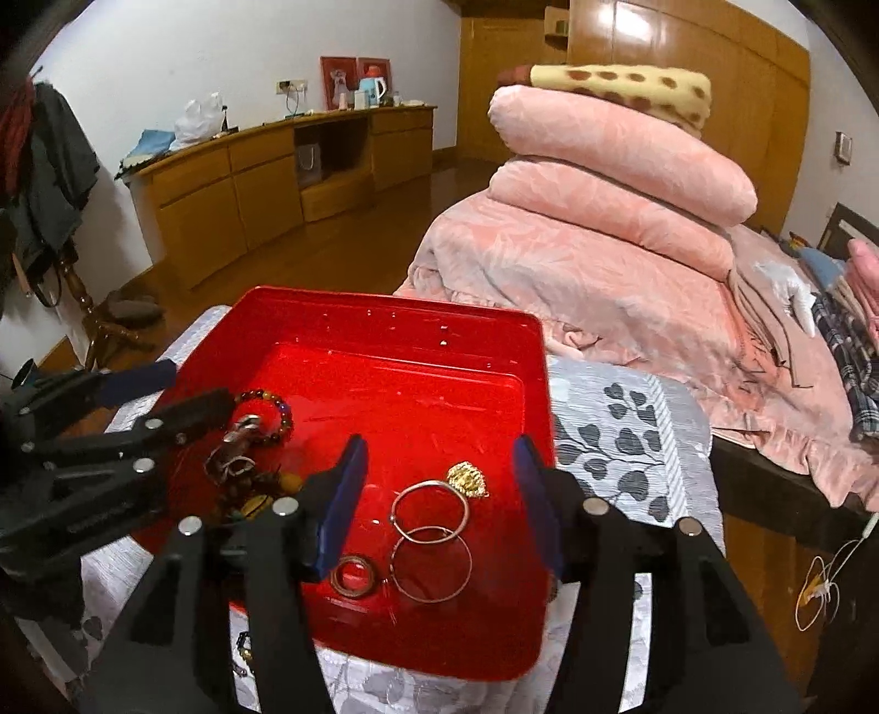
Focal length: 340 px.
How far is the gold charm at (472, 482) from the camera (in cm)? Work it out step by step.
Real size: about 3.1 cm
Endpoints: (451, 466), (488, 495)
Size in pixels = sqrt((488 - 451)^2 + (495 - 466)^2) = 47 px
Distance from the camera = focal length * real size / size in pixels = 340 * 3.1 / 47 = 22.4 cm
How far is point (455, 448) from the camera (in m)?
0.235
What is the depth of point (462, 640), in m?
0.138
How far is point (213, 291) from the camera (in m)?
1.238
